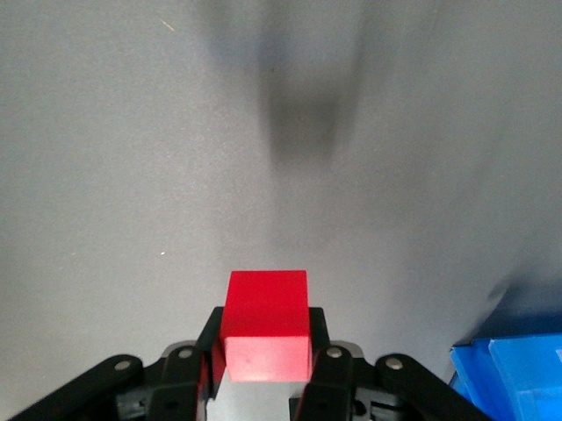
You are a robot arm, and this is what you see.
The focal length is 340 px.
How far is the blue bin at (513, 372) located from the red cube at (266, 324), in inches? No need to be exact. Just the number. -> 10
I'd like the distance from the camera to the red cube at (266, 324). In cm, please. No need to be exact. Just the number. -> 13
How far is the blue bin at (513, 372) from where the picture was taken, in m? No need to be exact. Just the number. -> 0.28
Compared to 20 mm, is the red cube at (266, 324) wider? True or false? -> True
